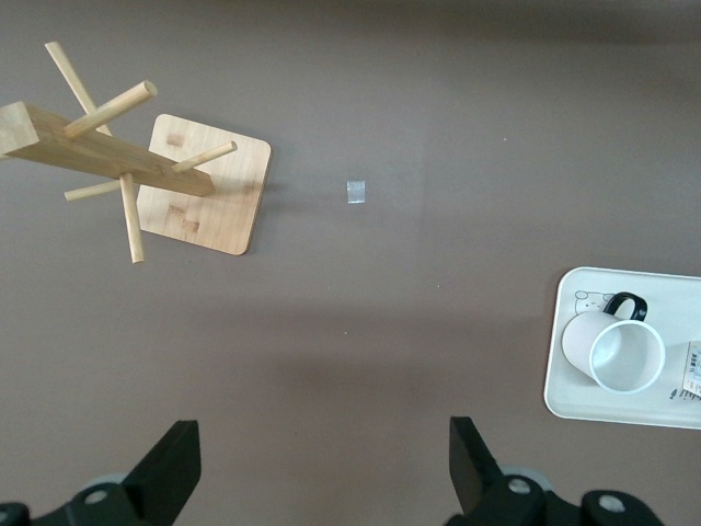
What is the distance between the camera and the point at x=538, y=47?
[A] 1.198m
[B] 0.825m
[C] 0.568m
[C] 0.568m
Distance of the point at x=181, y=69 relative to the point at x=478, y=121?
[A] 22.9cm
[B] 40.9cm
[B] 40.9cm
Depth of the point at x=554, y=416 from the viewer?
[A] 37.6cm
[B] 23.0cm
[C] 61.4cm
[C] 61.4cm
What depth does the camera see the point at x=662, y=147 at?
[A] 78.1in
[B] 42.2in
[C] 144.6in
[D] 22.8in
[D] 22.8in
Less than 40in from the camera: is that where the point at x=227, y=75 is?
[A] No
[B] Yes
[B] Yes
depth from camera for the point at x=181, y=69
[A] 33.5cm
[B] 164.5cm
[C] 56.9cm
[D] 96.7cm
[C] 56.9cm
